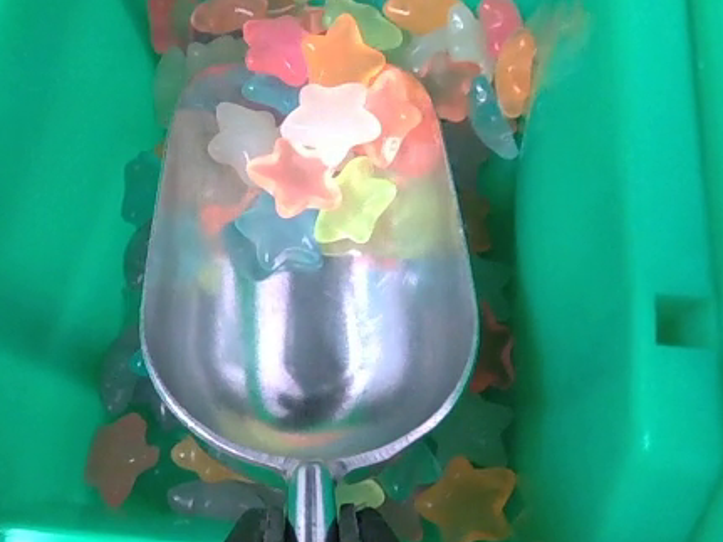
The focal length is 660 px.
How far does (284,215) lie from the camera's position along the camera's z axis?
12.3 cm

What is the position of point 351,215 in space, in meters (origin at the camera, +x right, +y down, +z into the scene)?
(-0.002, -0.010, 0.126)

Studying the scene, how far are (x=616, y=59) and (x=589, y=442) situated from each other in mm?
57

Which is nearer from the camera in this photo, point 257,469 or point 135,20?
point 257,469

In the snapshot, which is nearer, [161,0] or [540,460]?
[540,460]

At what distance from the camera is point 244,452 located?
99mm

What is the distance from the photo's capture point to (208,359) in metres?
0.109

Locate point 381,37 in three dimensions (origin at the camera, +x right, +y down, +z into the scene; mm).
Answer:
(5, -60, 174)

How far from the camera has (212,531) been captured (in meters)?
0.122

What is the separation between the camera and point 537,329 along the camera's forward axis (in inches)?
5.49

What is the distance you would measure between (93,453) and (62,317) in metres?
0.035

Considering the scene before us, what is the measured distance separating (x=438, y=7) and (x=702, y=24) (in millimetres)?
92

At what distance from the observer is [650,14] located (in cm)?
10.3

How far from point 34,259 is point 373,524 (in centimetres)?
8.4

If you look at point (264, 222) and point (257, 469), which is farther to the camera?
point (264, 222)

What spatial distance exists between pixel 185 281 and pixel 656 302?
74 millimetres

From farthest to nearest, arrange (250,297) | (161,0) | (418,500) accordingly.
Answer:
(161,0) > (418,500) > (250,297)

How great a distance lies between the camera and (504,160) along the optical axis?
6.94 inches

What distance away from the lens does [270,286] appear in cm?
11.7

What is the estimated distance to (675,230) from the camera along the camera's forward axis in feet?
0.299

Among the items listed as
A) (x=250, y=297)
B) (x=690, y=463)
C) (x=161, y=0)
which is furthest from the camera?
(x=161, y=0)

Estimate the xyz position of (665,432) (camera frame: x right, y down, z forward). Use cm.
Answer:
(3.7, 2.0, 8.2)
